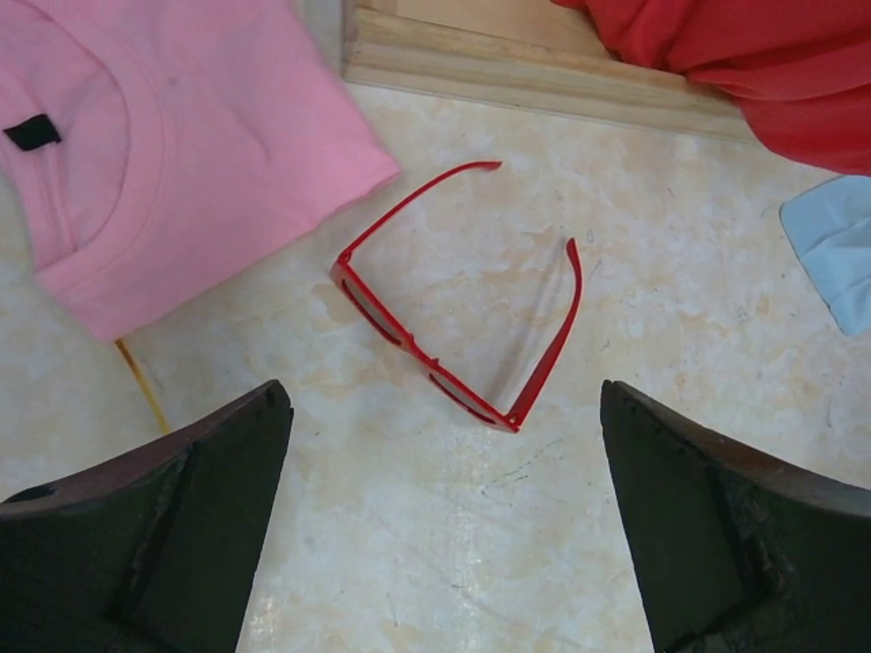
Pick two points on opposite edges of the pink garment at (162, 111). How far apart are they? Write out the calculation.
Actual span ≈ 17.6 cm
Edge pixels: (20, 194), (304, 30)
Span in pixels = √((304 − 20)² + (194 − 30)²) = 328 px
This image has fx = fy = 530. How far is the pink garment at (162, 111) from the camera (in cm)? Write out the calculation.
Depth = focal length × actual span ÷ span in pixels = 530 × 17.6 ÷ 328 = 28.4 cm
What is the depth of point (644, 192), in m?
0.417
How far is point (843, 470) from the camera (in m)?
0.451
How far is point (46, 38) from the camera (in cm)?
27.3
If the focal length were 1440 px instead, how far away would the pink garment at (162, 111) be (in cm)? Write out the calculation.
Depth = focal length × actual span ÷ span in pixels = 1440 × 17.6 ÷ 328 = 77.3 cm
